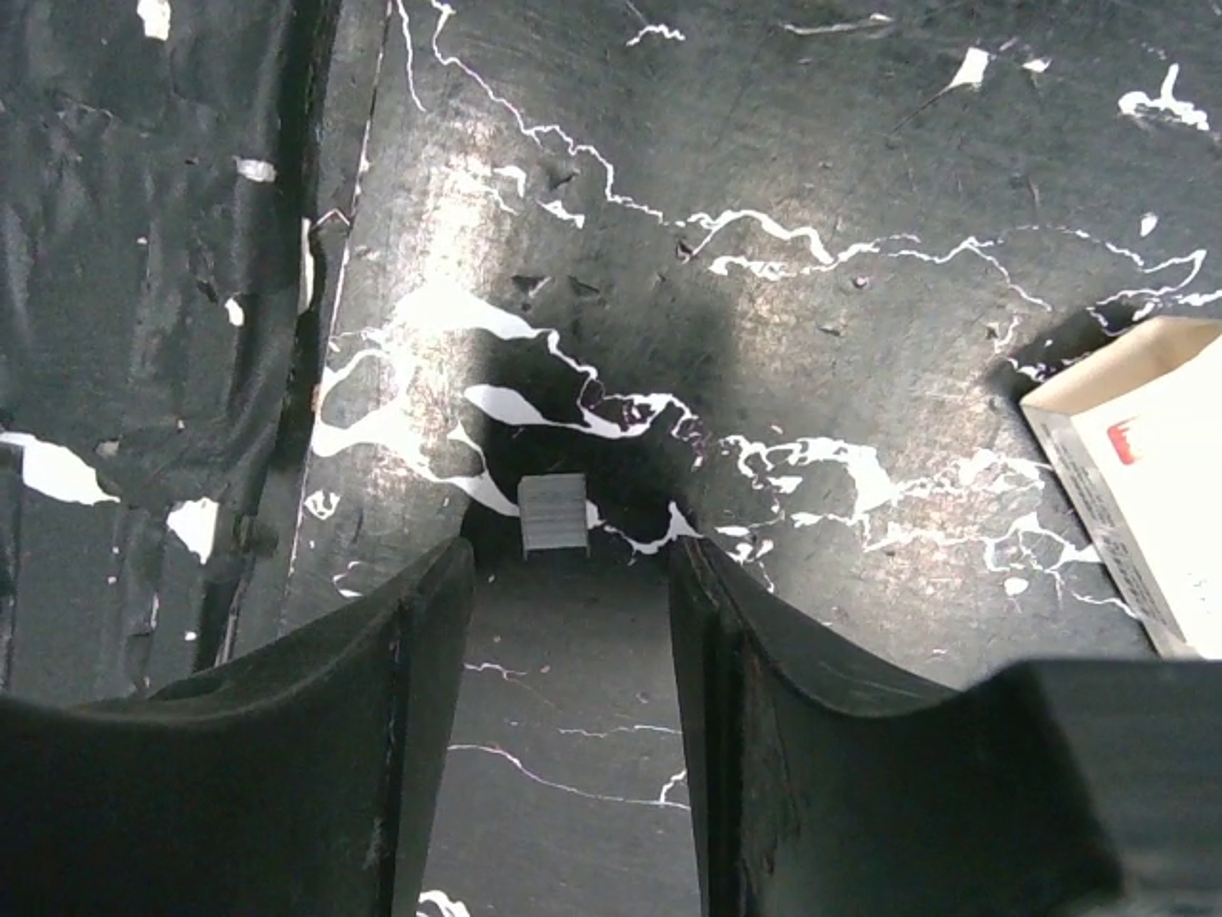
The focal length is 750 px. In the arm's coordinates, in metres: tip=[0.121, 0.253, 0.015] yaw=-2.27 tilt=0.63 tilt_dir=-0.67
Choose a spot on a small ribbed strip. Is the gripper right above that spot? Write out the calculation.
Small ribbed strip: pixel (556, 512)
Going straight down, the gripper lands at: (572, 545)
Offset right in the image ≈ -0.002 m
Offset up in the image ≈ 0.007 m
Image right, in the arm's axes = (cos(yaw), sin(yaw)) = (cos(-2.27), sin(-2.27)) = (-0.644, -0.765)
Image up, in the arm's axes = (-sin(yaw), cos(yaw)) = (0.765, -0.644)
Move = offset right * image right + offset up * image up = -0.002 * (-0.644, -0.765) + 0.007 * (0.765, -0.644) = (0.007, -0.003) m
Target = tip + move = (0.121, 0.253) + (0.007, -0.003) = (0.128, 0.250) m
Distance to move = sqrt(0.007^2 + (-0.003)^2) = 0.008 m
Lined up (within 0.02 m)? 0.008 < 0.02, so yes
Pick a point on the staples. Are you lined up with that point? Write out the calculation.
Staples: pixel (1146, 480)
Going straight down, the gripper lands at: (572, 545)
Offset right in the image ≈ 0.100 m
Offset up in the image ≈ 0.020 m
Image right, in the arm's axes = (cos(yaw), sin(yaw)) = (cos(-2.27), sin(-2.27)) = (-0.644, -0.765)
Image up, in the arm's axes = (-sin(yaw), cos(yaw)) = (0.765, -0.644)
Move = offset right * image right + offset up * image up = 0.100 * (-0.644, -0.765) + 0.020 * (0.765, -0.644) = (-0.049, -0.089) m
Target = tip + move = (0.121, 0.253) + (-0.049, -0.089) = (0.072, 0.164) m
Distance to move = sqrt((-0.049)^2 + (-0.089)^2) = 0.102 m
Lined up (within 0.02 m)? 0.102 >= 0.02, so no
